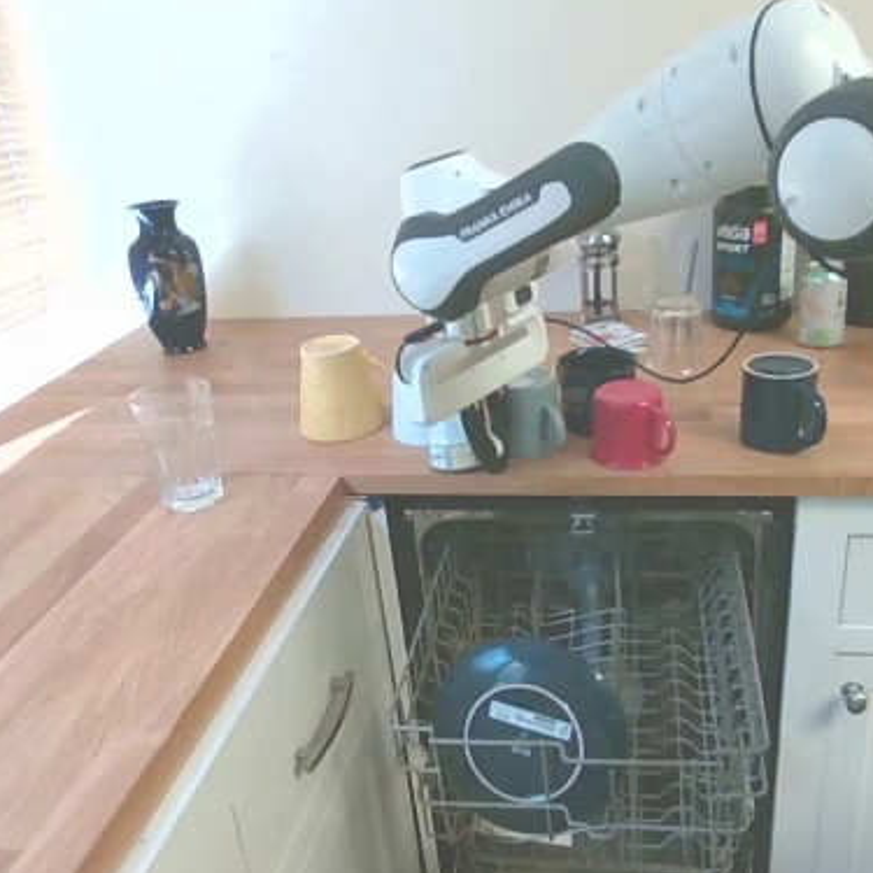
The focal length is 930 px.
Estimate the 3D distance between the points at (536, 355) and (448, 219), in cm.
30.1
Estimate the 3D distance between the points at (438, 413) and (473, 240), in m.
0.242
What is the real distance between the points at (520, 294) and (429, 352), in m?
0.129
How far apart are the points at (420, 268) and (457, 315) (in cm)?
5.3
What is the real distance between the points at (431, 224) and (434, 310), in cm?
7.6
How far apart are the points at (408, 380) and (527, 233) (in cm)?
25.7
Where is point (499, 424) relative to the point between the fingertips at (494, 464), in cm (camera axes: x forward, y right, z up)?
-2.1, 0.5, 4.5
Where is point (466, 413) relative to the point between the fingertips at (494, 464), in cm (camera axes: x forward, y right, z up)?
-4.6, -3.1, 5.8
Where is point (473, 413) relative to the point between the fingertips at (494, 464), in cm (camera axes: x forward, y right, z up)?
-5.4, -2.3, 5.8
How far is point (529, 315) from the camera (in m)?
1.027
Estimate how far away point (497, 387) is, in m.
1.028
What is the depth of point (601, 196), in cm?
69.1
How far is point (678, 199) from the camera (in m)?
0.698
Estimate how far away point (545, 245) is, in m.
0.736
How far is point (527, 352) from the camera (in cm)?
104.4
